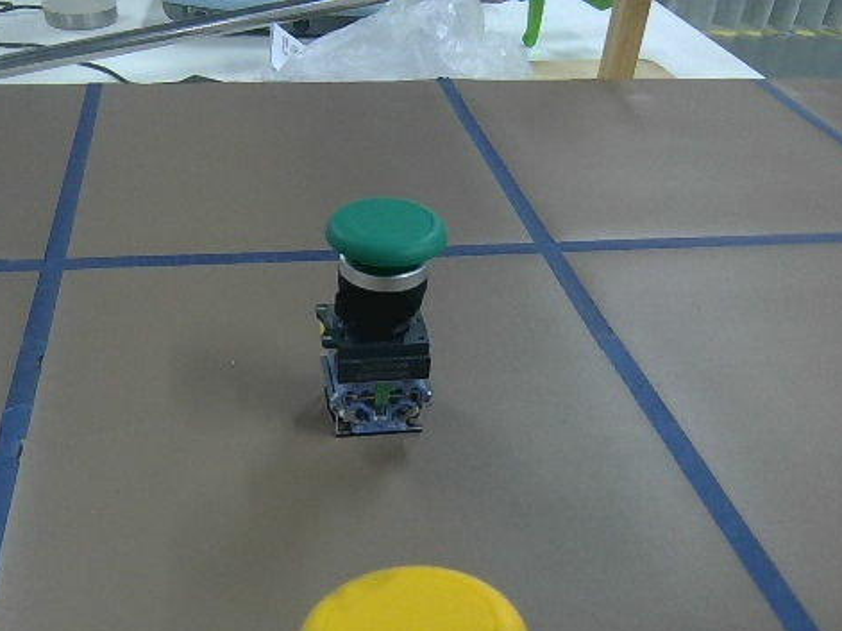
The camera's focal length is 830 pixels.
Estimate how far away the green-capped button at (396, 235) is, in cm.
25.6
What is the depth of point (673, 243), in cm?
41.8
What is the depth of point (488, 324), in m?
0.36
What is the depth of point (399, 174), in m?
0.47
